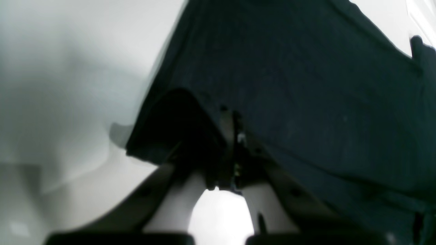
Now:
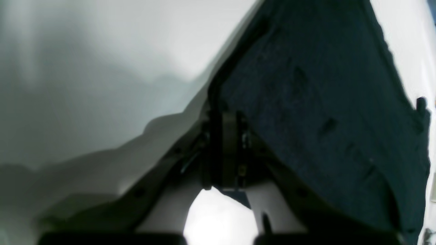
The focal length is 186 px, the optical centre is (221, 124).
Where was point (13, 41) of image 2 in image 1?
out of view
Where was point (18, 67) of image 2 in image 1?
out of view
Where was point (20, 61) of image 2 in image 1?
out of view
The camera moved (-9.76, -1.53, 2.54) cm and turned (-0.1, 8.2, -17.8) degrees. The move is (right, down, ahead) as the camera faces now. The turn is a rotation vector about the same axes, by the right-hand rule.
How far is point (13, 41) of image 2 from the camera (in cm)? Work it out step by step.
In image 1: out of view, so can't triangulate
Depth by eye ≈ 8.2 cm
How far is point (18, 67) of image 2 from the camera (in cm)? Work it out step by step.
In image 1: out of view, so can't triangulate
Depth by eye ≈ 8.4 cm
